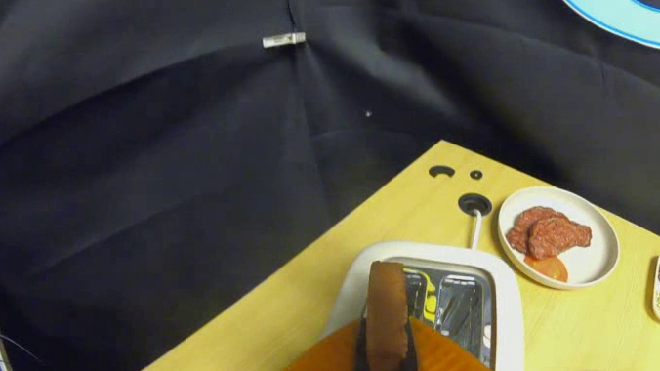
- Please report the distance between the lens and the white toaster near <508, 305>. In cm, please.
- About 16.8 cm
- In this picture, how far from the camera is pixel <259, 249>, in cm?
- About 80.9 cm
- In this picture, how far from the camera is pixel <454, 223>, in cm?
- About 44.5 cm
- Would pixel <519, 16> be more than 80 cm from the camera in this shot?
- No
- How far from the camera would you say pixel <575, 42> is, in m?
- About 0.350 m
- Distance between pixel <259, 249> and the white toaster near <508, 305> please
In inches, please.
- About 28.1 in
